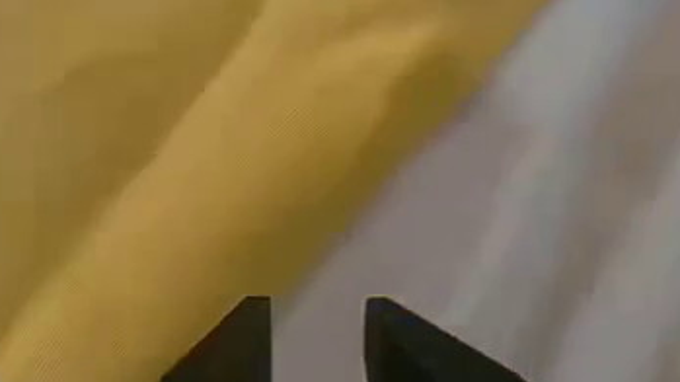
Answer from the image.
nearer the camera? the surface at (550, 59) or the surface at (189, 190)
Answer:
surface at (189, 190)
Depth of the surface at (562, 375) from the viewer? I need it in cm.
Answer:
17.4
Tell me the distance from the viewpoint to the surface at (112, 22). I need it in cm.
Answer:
12.1
